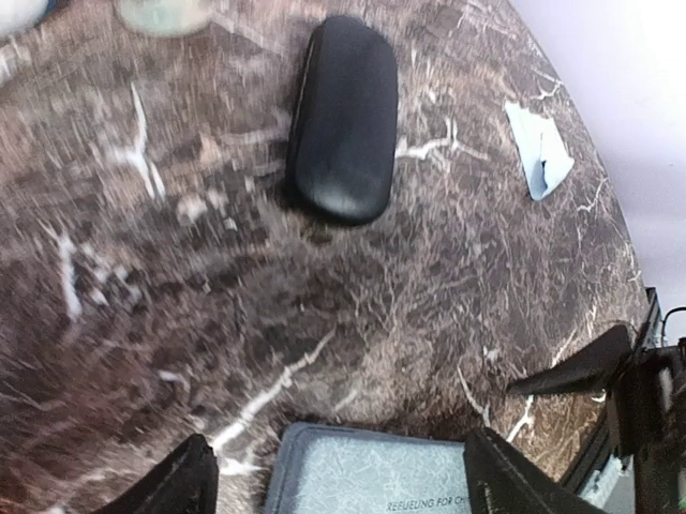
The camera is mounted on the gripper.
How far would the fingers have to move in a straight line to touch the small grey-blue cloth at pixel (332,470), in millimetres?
63 mm
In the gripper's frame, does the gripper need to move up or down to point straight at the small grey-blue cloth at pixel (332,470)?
down
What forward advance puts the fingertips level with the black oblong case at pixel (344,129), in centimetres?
13.7 cm
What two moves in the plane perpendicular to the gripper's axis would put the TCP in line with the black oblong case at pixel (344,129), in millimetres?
2 mm right and 74 mm up
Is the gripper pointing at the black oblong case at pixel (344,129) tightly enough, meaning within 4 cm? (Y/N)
N
